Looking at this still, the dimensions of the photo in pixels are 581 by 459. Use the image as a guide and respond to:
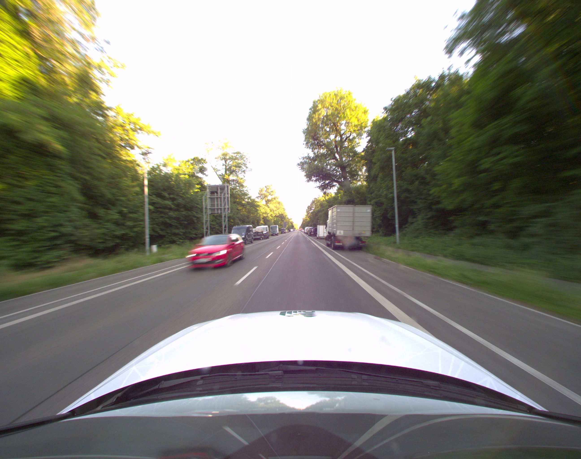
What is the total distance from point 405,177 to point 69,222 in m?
24.1

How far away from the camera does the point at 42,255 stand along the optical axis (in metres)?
11.7

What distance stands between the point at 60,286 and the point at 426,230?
21.2 meters

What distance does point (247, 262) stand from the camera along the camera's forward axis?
10.8 metres

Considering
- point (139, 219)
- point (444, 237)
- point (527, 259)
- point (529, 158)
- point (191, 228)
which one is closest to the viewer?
point (527, 259)

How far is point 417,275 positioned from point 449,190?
791 cm

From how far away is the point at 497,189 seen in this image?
1183 centimetres

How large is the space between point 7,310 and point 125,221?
1400 cm

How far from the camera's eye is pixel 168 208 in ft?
73.9

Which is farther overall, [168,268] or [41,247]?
[41,247]

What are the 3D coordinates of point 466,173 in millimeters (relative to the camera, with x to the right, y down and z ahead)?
(8938, -2805, 11313)

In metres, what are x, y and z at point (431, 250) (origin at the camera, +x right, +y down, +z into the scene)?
(8.61, 1.37, 13.71)

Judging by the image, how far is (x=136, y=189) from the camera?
63.4 feet

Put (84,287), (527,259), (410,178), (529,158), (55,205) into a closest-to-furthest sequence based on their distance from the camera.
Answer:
(84,287) → (527,259) → (529,158) → (55,205) → (410,178)

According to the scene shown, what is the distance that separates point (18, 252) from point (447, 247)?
878 inches

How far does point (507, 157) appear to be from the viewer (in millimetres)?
8708

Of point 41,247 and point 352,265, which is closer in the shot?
point 352,265

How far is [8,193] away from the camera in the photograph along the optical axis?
1059 centimetres

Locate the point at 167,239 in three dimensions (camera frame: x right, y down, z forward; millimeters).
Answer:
(-13970, 1203, 23832)

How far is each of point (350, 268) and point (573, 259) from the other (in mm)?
6632

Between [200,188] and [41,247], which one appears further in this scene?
[200,188]

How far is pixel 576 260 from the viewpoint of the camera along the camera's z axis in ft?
22.9

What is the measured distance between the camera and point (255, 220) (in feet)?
224
